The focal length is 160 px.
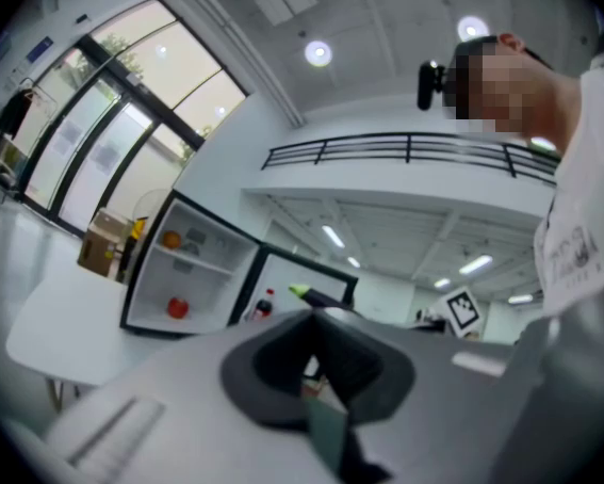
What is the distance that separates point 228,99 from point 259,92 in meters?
0.827

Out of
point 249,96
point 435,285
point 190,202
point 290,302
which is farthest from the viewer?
point 435,285

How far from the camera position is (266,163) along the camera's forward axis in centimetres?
356.7

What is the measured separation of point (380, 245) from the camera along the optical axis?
3.820 meters

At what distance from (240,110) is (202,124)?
0.902 m

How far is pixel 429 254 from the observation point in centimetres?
286.5

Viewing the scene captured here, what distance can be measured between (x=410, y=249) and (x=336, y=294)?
12.023 feet

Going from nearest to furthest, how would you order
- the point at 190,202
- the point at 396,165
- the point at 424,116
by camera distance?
the point at 190,202, the point at 396,165, the point at 424,116

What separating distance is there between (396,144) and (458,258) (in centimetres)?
281.4

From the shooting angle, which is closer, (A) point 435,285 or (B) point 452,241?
(B) point 452,241

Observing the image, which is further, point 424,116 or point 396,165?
point 424,116

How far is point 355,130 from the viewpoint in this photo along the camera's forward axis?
2.636 m

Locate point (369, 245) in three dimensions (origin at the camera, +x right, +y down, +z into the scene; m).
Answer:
(1.801, 0.116, 4.106)

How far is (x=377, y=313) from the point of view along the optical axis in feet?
17.445

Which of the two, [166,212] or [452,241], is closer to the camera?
[166,212]

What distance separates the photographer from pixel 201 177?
2667 mm

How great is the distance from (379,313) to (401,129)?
571.2cm

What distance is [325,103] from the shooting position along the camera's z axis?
124.15 inches

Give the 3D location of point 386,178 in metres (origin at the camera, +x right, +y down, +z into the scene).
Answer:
(1.055, -0.788, 1.766)

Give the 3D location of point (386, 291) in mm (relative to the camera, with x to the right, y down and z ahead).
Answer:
(3127, 1904, 5489)

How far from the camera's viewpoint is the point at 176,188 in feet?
7.756

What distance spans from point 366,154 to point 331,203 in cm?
101.0

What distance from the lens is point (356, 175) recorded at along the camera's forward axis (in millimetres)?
2003
